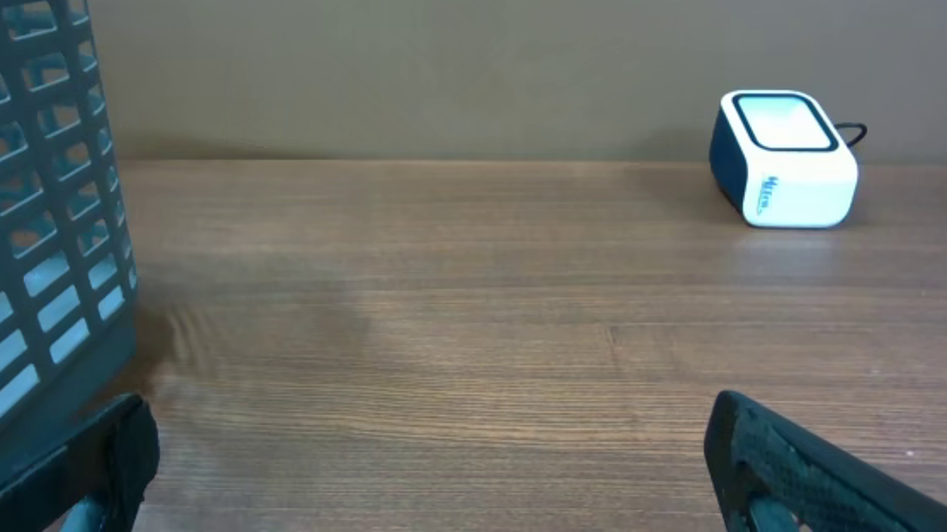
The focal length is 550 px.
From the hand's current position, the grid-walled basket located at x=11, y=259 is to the left.
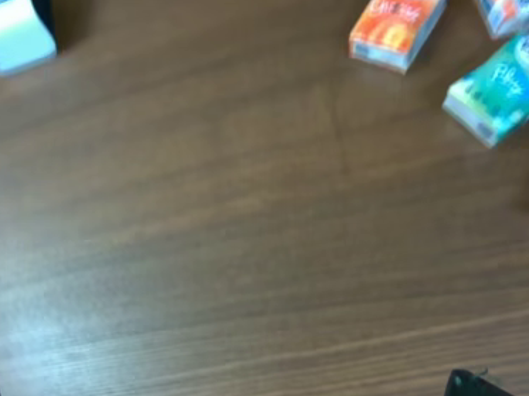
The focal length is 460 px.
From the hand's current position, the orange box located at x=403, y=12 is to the right.
